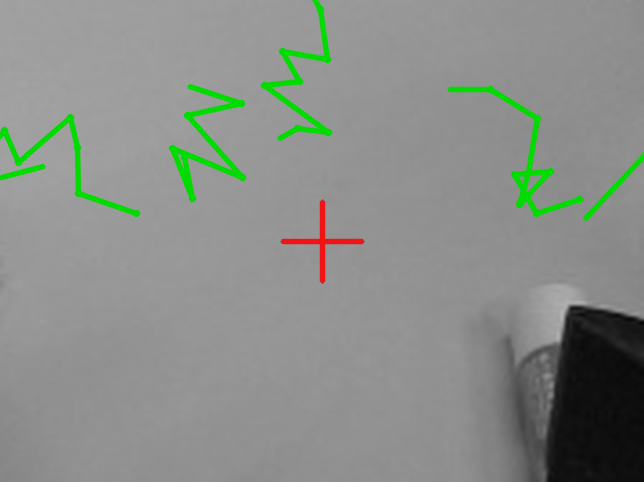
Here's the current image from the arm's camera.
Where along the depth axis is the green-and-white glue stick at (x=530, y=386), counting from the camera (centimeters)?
23.4 cm
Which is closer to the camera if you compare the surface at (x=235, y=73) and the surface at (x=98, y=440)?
The surface at (x=98, y=440)
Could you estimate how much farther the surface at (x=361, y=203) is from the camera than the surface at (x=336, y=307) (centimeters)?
4.9 cm
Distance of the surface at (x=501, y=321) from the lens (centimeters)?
27.7 cm
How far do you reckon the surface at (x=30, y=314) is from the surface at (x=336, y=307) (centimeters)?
9.8 cm
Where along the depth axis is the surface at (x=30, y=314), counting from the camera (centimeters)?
21.8 cm
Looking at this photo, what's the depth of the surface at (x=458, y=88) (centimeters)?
40.7 cm
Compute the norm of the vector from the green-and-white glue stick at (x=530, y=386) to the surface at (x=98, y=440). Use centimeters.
12.4 cm
